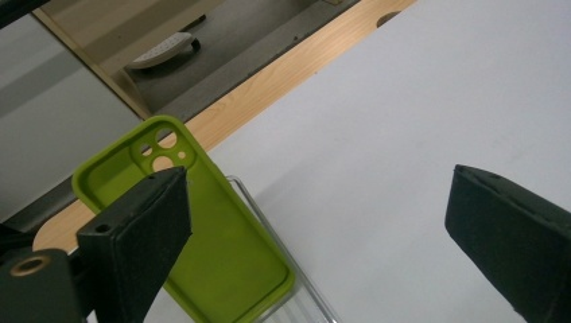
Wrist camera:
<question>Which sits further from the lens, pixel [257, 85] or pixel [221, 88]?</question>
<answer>pixel [221, 88]</answer>
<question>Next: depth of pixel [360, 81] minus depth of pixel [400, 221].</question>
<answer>approximately 10 centimetres</answer>
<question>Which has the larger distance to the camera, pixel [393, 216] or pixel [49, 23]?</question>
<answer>pixel [49, 23]</answer>
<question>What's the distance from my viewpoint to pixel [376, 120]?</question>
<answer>approximately 29 centimetres</answer>
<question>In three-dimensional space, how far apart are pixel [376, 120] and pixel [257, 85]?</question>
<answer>approximately 19 centimetres</answer>
